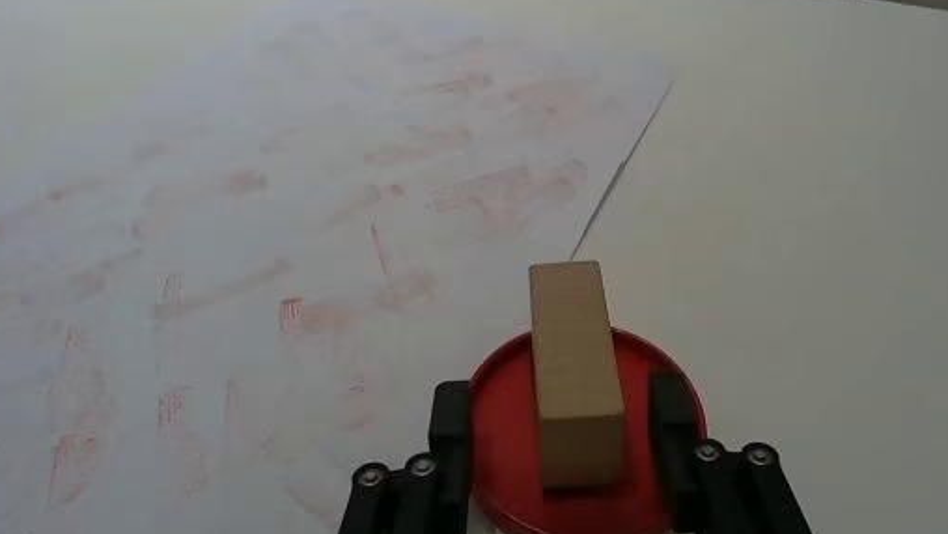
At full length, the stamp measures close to 5 cm.
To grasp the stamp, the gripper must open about 2 cm.
